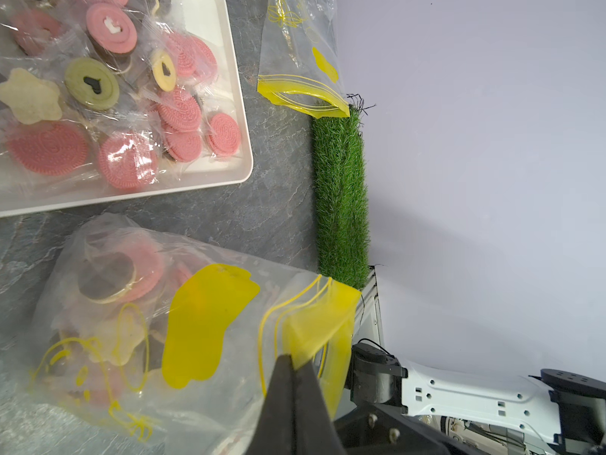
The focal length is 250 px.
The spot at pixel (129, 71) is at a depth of 187 mm.
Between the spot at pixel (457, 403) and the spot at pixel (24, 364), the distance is 452 mm.
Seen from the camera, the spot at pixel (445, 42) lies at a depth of 535 mm.
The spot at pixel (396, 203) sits 663 mm from the camera.
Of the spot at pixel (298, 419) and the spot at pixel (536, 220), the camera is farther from the spot at pixel (536, 220).
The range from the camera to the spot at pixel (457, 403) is 347 mm.
